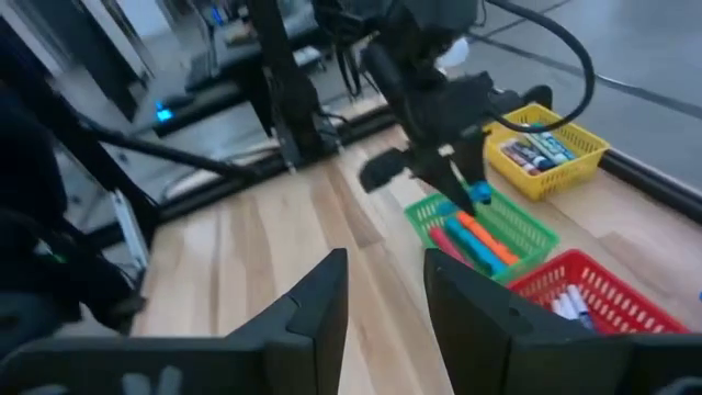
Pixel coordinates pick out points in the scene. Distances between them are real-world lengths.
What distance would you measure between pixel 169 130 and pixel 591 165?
3.492 feet

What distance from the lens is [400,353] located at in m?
0.39

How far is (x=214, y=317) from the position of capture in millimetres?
502

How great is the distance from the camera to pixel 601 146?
0.45 meters

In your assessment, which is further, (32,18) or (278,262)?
(32,18)

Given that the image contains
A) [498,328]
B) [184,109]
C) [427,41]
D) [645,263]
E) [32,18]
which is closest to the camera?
[498,328]

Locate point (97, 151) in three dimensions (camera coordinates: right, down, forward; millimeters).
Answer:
(-444, -82, 610)

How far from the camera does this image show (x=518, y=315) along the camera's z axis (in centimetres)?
6.4

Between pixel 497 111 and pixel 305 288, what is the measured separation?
1.166ft

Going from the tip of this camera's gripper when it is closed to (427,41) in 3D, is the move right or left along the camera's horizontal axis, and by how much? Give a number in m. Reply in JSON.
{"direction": "right", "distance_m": 0.054}

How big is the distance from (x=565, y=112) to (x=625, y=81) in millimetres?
418

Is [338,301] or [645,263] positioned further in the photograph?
[645,263]

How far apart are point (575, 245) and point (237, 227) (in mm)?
528

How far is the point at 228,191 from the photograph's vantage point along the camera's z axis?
73.1cm

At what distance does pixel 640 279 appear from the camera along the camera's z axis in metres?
0.37

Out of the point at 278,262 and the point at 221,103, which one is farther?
the point at 221,103

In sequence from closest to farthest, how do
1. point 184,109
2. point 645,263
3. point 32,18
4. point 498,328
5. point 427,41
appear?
1. point 498,328
2. point 427,41
3. point 645,263
4. point 184,109
5. point 32,18

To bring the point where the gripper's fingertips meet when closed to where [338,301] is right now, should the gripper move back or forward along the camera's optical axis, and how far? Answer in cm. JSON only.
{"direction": "back", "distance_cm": 3.0}

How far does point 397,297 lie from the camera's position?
0.44 meters

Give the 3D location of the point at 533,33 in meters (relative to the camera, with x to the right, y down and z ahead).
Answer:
(1.524, -1.397, 2.970)

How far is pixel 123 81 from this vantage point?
3.73m

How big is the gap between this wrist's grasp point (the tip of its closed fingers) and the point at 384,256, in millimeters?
392

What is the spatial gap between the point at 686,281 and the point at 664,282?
0.059 ft

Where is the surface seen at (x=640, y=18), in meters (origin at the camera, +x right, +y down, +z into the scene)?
(2.109, -1.330, 2.583)

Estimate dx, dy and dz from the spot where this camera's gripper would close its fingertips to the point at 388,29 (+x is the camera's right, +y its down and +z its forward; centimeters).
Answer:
(2.3, -17.5, 21.7)

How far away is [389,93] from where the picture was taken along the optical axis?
0.36 meters

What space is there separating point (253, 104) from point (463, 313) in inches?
44.73
